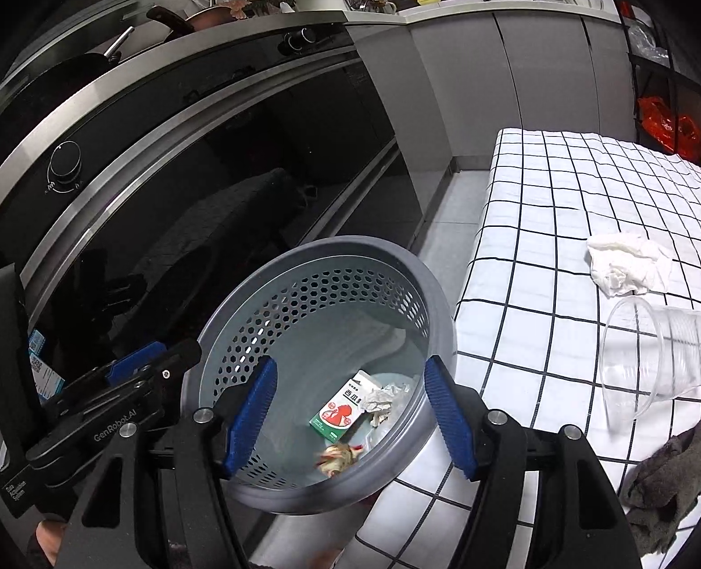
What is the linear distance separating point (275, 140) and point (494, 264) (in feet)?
1.235

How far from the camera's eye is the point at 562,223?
0.210m

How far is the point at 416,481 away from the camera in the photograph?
128 millimetres

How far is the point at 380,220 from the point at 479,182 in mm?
684

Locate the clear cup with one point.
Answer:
[654, 355]

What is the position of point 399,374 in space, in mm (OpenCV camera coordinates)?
(75, 136, 400)

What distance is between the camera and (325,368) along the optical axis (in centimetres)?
41.2

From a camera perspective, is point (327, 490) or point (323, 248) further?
point (323, 248)

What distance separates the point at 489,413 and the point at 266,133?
455 mm

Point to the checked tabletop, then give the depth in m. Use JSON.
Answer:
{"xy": [551, 194], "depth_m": 0.241}

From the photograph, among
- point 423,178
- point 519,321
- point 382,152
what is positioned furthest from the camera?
point 423,178

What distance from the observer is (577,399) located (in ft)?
0.382

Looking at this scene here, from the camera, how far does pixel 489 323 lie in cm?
18.1

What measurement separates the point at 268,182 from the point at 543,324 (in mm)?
408

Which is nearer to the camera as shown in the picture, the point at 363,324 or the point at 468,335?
the point at 468,335

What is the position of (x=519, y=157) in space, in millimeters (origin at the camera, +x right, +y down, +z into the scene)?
(245, -188, 315)

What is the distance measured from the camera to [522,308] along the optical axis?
176 mm

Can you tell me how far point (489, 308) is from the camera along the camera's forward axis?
0.189 metres

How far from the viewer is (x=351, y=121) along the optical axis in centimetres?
53.8
